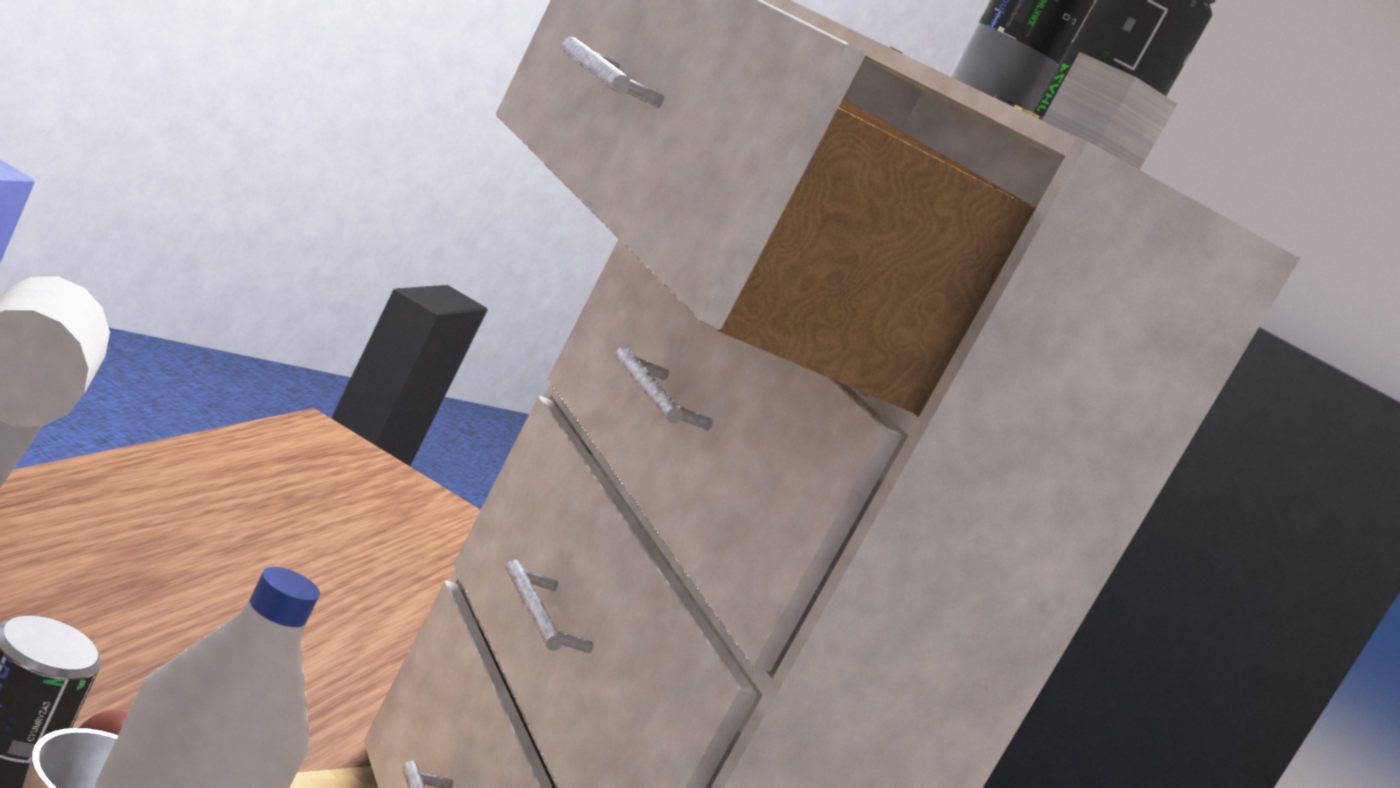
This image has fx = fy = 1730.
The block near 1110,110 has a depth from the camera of 92 cm.
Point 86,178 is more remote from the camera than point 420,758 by 284 cm.
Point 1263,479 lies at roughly 380 cm from the camera.
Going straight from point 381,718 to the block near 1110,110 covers 76 cm.
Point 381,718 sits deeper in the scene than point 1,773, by 31 cm.
